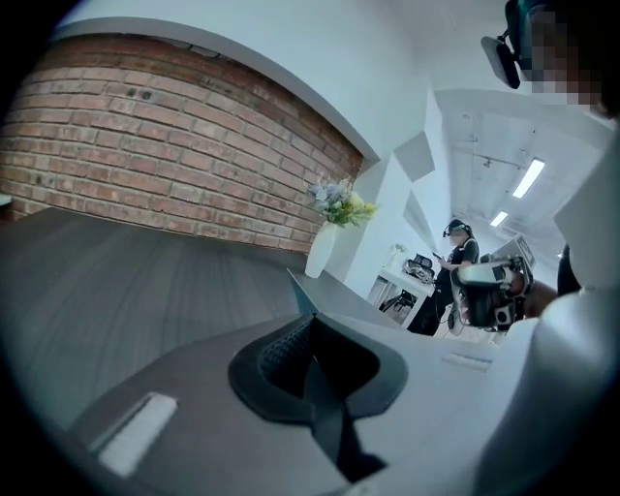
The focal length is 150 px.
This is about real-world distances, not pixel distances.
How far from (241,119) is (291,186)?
1.120ft

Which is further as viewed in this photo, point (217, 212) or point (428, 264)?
point (428, 264)

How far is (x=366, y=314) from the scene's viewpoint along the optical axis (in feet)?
1.326

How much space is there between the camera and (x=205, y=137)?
14.47 inches

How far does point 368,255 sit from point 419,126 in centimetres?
81.9

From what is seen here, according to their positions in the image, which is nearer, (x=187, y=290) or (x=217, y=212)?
(x=187, y=290)

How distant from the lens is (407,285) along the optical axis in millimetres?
1083

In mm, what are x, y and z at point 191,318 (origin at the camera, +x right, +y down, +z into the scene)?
(-201, 118, 185)

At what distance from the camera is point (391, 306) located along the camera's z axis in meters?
2.364

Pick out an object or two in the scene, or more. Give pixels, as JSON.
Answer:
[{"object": "brick wall", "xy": [145, 165]}]

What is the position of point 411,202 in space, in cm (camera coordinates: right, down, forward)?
(99.5, -44.4, 130.3)

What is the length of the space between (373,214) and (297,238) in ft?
1.348

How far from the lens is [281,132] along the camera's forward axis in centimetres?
51.2

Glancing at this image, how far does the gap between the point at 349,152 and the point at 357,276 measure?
76.0 centimetres

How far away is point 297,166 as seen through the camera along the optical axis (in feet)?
2.017

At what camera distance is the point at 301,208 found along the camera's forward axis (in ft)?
2.332

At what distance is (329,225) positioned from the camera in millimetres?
495

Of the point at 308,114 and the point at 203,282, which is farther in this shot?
the point at 308,114
